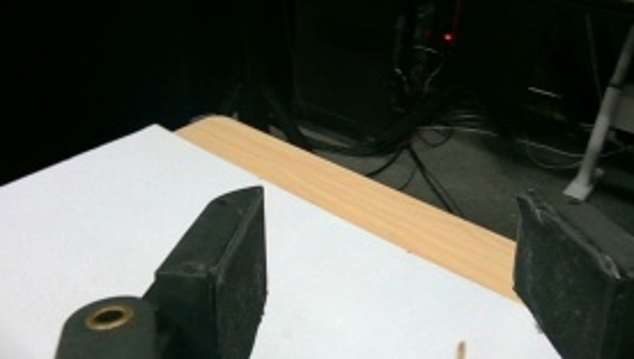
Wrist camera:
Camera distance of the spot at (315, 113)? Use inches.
about 74.6 inches

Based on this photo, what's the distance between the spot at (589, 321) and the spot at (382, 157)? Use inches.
about 70.9 inches

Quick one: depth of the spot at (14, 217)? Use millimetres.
about 519 millimetres

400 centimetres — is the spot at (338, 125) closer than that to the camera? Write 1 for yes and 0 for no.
1

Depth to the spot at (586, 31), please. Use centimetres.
about 174.8 centimetres

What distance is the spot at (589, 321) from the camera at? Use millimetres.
about 71 millimetres

